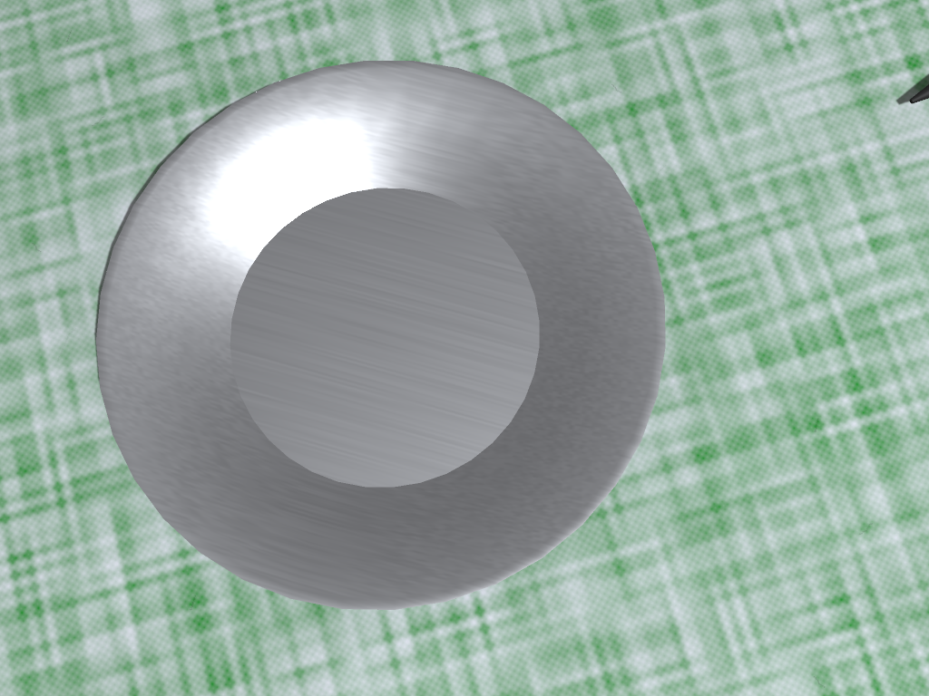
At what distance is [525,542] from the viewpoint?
0.371 m

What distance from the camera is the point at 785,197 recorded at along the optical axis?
41.5 centimetres

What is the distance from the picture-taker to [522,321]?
403 mm

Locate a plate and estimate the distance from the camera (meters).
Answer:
[381,334], 0.404 meters

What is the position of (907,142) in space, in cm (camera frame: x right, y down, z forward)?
(15.0, -6.9, 41.8)

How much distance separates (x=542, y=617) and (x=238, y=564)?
95mm

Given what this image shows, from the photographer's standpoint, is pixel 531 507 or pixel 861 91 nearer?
pixel 531 507

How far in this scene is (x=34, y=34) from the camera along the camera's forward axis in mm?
440

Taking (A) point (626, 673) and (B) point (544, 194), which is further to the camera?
(B) point (544, 194)

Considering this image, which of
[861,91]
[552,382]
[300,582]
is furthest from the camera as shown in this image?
[861,91]

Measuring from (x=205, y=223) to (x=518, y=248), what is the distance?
103 mm

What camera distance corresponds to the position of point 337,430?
1.301 feet

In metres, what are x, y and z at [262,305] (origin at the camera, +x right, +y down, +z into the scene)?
(-0.067, -0.014, 0.408)

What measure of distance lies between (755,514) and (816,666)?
0.161 feet

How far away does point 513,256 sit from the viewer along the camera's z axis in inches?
16.10

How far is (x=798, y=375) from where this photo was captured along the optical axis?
39.9 centimetres

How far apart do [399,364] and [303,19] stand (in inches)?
5.21

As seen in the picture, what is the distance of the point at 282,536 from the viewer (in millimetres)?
379
